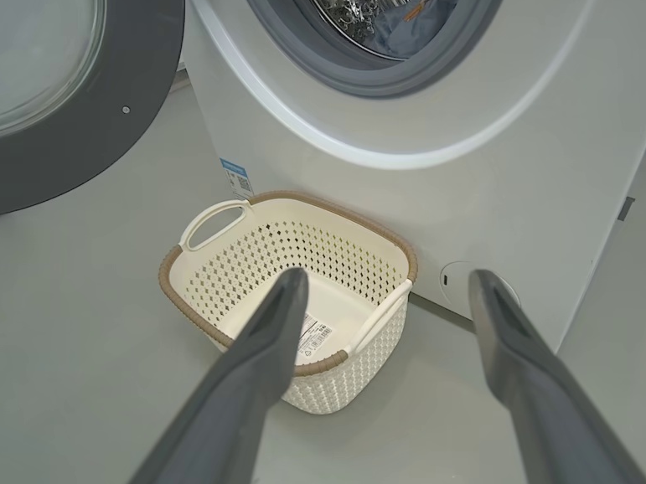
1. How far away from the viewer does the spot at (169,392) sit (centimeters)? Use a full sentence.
The spot at (169,392) has a depth from the camera of 52.0 cm.
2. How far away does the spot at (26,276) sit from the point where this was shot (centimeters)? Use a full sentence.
The distance from the camera to the spot at (26,276) is 71.8 cm.
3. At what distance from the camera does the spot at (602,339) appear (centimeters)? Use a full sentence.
The range from the camera to the spot at (602,339) is 48.2 cm.
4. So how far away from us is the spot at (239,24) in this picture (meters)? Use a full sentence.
In camera coordinates, the spot at (239,24) has a depth of 0.473 m.
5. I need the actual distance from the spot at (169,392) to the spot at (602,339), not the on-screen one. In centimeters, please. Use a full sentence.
A string stretched from the spot at (169,392) to the spot at (602,339) would measure 53.7 cm.
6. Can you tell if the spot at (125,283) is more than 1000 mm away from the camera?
nope
